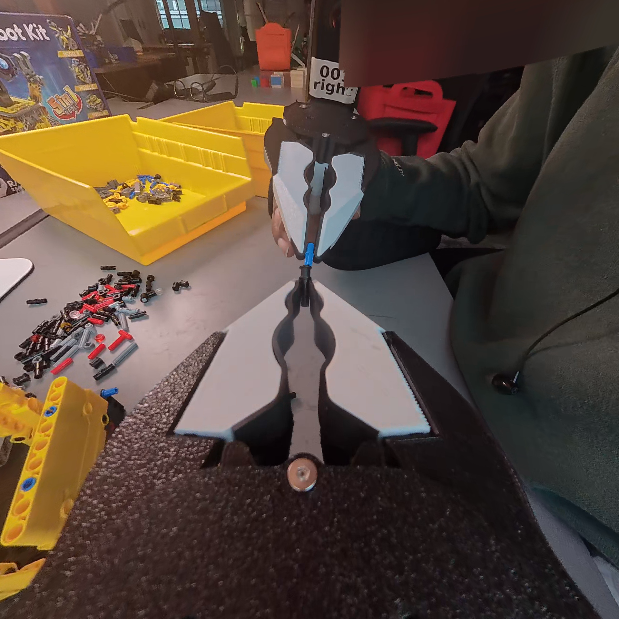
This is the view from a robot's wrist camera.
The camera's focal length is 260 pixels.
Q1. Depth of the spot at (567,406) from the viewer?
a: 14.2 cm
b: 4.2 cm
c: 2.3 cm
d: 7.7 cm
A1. a

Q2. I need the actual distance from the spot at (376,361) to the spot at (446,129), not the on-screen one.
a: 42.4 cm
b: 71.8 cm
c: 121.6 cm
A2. c

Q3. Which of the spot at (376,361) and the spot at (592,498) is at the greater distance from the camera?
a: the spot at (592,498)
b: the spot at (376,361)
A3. a

